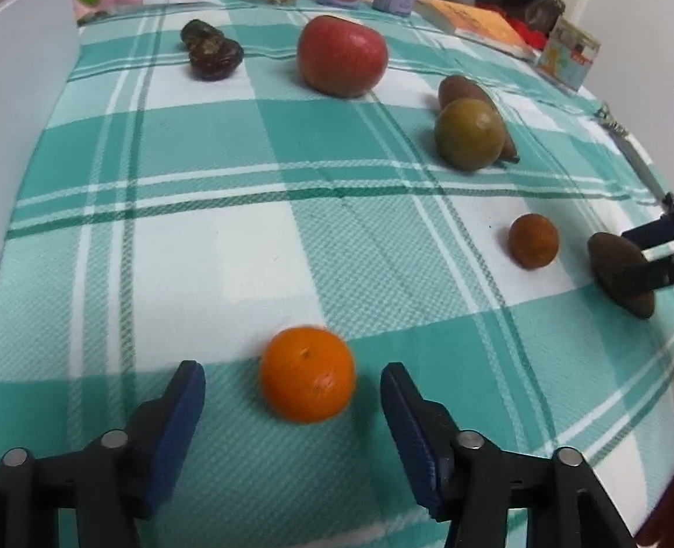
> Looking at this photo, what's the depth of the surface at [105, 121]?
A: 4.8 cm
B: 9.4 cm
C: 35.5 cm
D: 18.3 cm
D
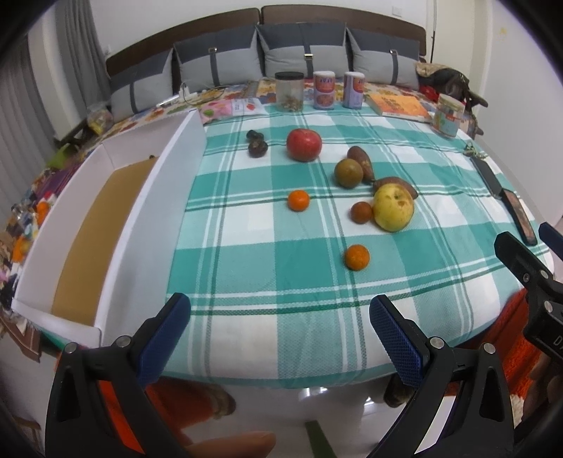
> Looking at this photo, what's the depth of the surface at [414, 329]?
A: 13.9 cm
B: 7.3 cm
B
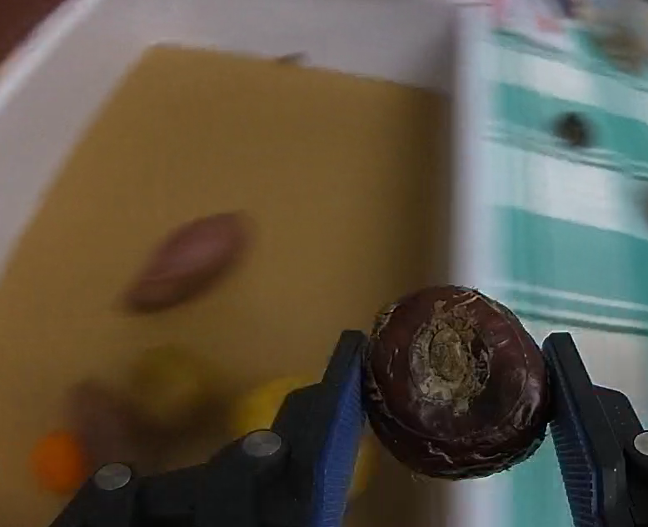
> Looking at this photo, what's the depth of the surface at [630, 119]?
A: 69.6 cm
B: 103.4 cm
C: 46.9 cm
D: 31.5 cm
C
